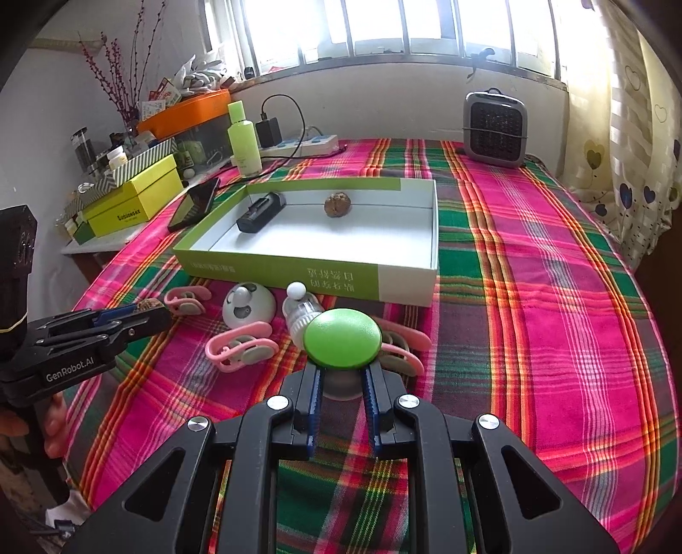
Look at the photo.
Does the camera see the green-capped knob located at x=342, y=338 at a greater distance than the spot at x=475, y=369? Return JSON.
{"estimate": false}

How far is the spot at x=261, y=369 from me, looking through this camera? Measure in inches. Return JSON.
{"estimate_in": 6}

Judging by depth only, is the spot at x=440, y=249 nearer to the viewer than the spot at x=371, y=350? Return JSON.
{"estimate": false}

